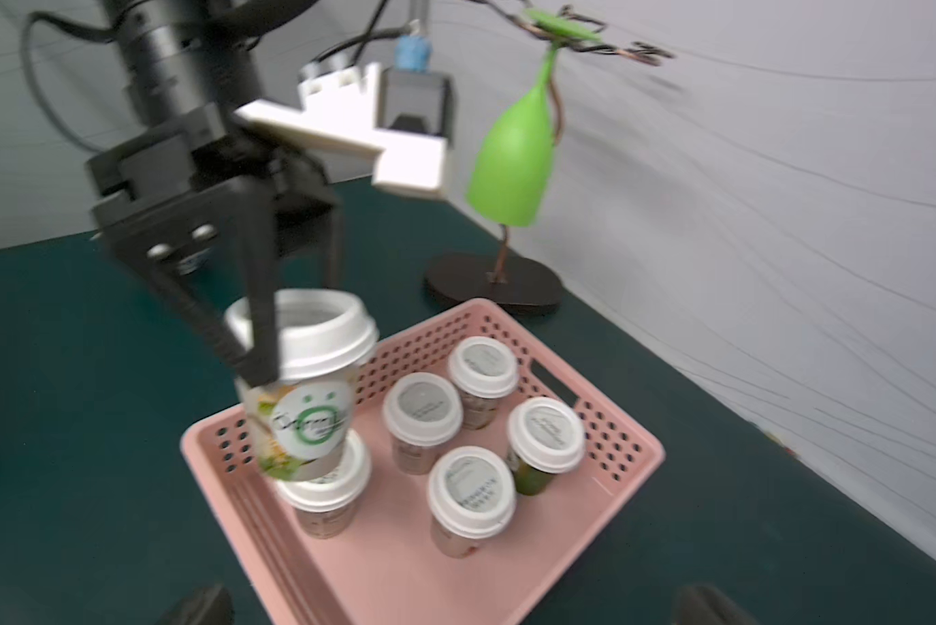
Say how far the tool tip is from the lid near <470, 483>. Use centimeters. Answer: About 28.9 centimeters.
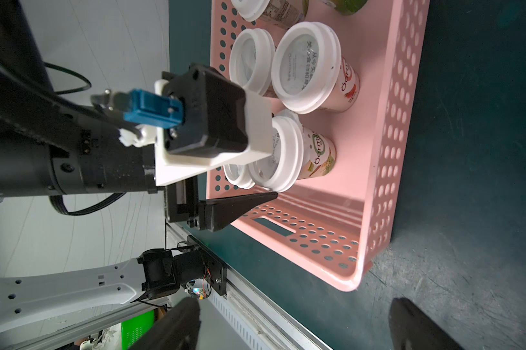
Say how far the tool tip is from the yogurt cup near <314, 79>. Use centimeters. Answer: About 16.4 centimeters.
